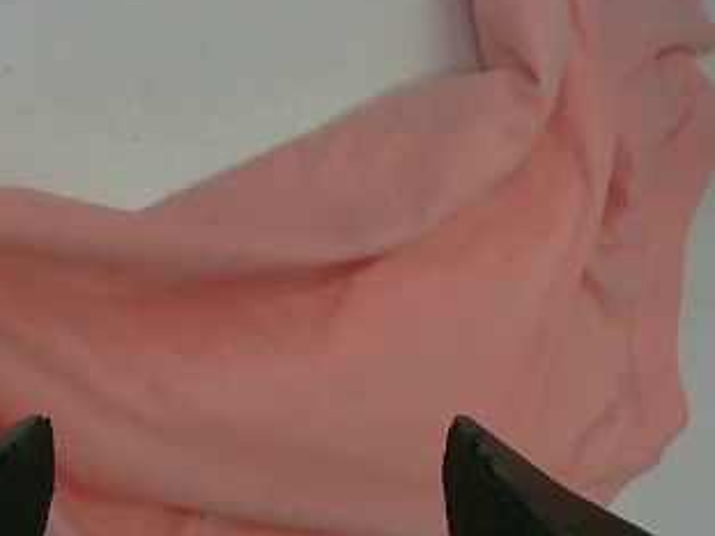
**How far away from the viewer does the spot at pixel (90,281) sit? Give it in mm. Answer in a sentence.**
The spot at pixel (90,281) has a depth from the camera of 332mm.

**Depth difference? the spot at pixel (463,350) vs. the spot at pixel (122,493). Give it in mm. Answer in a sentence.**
Subtracting the depth of the spot at pixel (122,493) from that of the spot at pixel (463,350) gives 82mm.

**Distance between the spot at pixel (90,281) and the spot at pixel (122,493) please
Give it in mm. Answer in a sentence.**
The estimated distance from the spot at pixel (122,493) to the spot at pixel (90,281) is 80mm.

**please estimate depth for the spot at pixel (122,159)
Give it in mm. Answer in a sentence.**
The spot at pixel (122,159) sits 373mm from the camera.

